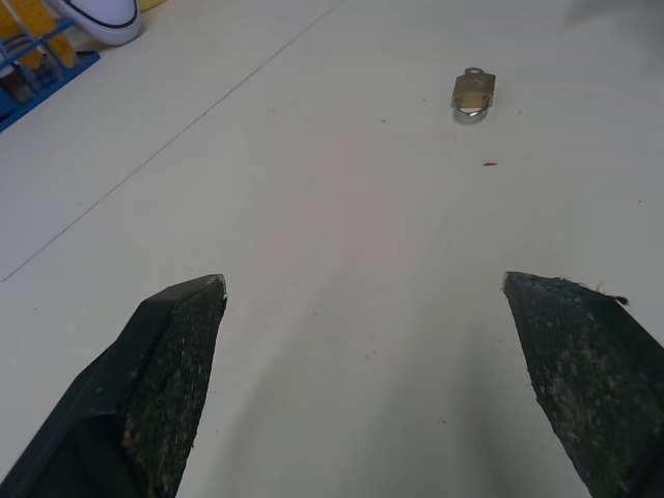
Q1. What does the brass padlock measure across (centimeters)? Roughly is fine.
A1. 2 cm

Q2. What's the range from the camera to the brass padlock (centimeters)? Roughly is fine.
A2. 23 cm

